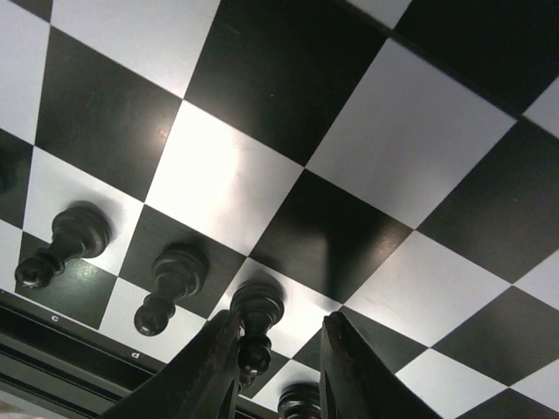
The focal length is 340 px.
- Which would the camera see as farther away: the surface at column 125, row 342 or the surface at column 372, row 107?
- the surface at column 125, row 342
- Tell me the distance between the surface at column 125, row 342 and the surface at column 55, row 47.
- about 99 millimetres
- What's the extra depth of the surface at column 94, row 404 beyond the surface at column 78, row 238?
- about 99 millimetres
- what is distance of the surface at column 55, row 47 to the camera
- about 75 millimetres
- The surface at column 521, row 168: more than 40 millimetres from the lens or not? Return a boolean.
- true
